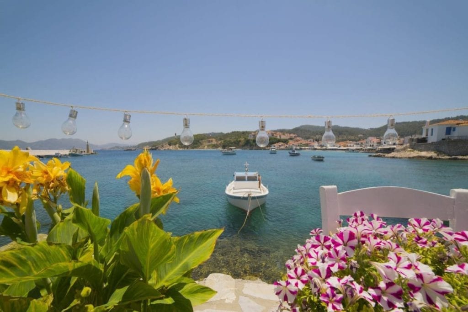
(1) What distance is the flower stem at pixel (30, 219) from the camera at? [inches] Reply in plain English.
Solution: 28 inches, roughly.
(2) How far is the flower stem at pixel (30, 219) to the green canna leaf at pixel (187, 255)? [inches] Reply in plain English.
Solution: Approximately 19 inches.
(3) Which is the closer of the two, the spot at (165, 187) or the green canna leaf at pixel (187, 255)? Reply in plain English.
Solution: It looks like the green canna leaf at pixel (187, 255) is nearer.
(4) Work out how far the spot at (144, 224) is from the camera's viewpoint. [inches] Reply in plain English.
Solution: Looks like 22 inches.
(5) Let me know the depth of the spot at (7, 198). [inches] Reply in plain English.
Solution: Estimated at 26 inches.
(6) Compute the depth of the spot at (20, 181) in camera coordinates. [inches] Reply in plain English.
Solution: About 27 inches.
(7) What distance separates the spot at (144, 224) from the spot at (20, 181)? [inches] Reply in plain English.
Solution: They're about 17 inches apart.
